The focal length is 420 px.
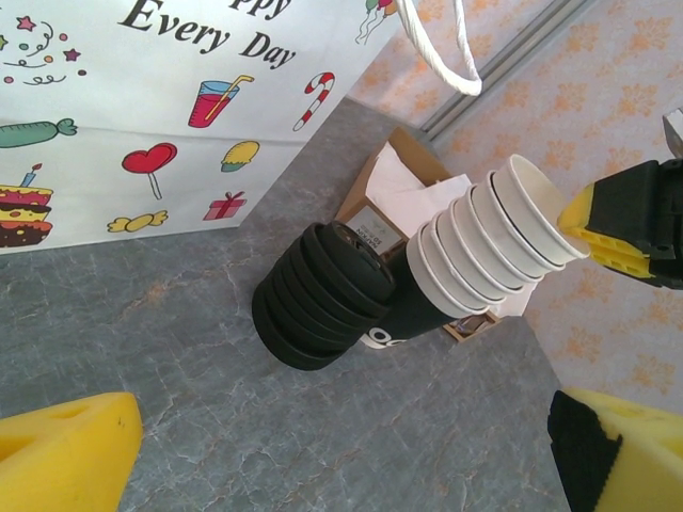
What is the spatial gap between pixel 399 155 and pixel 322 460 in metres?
0.425

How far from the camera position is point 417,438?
370 mm

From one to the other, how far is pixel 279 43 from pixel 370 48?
0.211ft

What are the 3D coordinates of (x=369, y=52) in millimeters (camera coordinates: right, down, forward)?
(20, -120, 245)

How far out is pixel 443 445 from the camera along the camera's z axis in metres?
0.386

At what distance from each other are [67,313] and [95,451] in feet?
0.654

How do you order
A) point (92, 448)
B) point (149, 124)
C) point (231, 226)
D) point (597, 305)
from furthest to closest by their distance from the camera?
point (597, 305), point (231, 226), point (149, 124), point (92, 448)

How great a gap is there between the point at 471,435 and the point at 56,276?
38.5 centimetres

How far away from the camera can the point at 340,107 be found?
624mm

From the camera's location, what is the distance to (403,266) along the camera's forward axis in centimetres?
34.1

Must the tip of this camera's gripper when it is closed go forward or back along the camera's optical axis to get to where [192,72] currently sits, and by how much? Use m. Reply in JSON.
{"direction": "forward", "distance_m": 0.098}

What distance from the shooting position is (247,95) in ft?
0.731

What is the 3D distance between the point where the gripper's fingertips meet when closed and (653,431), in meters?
0.057

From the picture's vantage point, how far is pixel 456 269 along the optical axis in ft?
1.016

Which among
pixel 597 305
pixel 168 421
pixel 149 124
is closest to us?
pixel 149 124

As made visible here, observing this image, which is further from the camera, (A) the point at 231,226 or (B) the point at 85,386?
(A) the point at 231,226

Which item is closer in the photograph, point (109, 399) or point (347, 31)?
point (109, 399)

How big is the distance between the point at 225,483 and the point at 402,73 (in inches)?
26.54

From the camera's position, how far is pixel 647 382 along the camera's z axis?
59.0 centimetres

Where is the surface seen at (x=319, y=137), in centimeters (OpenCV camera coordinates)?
(-2.2, -15.4, 54.0)

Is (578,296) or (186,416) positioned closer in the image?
(186,416)

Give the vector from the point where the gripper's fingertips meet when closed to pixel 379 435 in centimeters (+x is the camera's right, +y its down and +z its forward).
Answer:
(3.4, 11.3, 25.1)

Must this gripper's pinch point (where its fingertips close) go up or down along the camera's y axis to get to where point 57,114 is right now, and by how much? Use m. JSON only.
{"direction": "up", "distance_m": 0.095}

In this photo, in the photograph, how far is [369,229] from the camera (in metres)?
0.434

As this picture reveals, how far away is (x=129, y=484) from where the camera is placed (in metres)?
0.220

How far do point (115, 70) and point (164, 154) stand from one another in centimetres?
6.3

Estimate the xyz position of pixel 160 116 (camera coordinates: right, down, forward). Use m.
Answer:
(-0.086, -0.069, 0.205)
